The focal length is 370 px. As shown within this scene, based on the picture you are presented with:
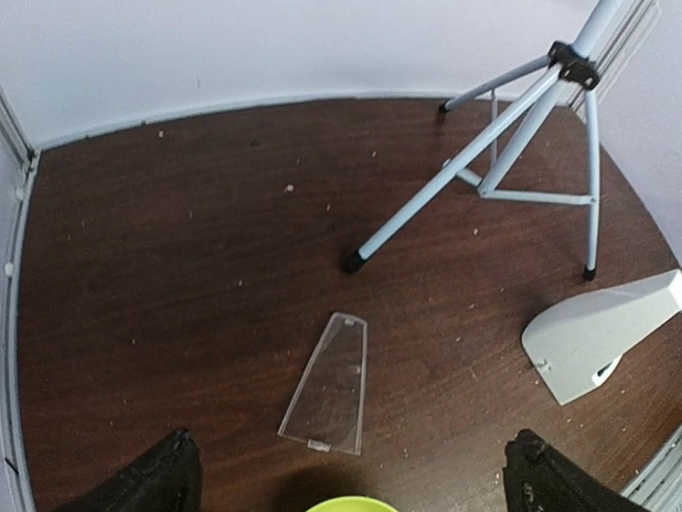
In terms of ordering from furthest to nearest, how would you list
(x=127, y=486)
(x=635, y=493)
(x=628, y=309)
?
(x=635, y=493) > (x=628, y=309) > (x=127, y=486)

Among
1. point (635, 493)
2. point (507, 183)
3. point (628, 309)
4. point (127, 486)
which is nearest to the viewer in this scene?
point (127, 486)

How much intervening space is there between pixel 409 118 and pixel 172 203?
0.392 metres

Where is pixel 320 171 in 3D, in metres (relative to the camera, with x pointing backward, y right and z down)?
(-0.485, -0.027, -0.112)

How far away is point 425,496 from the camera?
0.304 metres

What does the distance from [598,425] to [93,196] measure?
0.718 meters

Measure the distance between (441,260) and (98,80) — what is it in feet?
1.765

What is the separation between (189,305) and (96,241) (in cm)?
15.0

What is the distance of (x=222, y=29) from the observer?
0.433 m

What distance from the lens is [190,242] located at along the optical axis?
1.312 ft

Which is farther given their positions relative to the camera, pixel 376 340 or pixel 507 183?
pixel 507 183

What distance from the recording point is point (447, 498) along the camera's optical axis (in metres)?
0.305

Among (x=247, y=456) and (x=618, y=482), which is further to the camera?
(x=618, y=482)

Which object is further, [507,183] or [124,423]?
[507,183]

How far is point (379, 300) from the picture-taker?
40.4 centimetres

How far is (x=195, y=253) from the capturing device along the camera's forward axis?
0.395 m

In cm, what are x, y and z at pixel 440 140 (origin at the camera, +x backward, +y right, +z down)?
(-56.6, 16.0, -18.7)

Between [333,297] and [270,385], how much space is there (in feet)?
0.380

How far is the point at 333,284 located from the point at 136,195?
0.273m

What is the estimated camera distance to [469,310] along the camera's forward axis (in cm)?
41.8

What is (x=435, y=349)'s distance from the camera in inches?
15.22

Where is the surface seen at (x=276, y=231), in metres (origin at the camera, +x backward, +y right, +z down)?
(-0.427, -0.075, -0.029)

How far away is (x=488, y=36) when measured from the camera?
57.0cm
